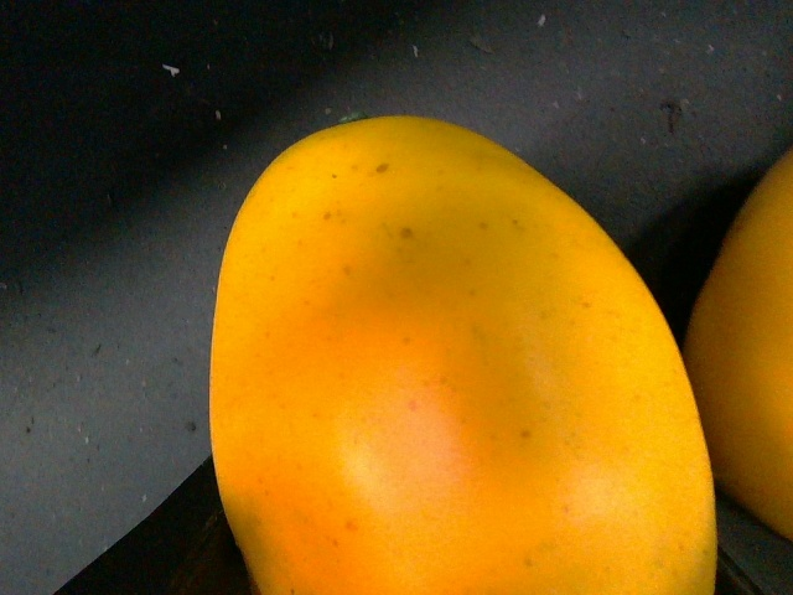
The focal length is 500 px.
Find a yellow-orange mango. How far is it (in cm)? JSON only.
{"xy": [446, 372], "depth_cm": 5.6}
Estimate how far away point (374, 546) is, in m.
0.06
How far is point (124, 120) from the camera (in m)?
0.11
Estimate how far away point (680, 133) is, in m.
0.10
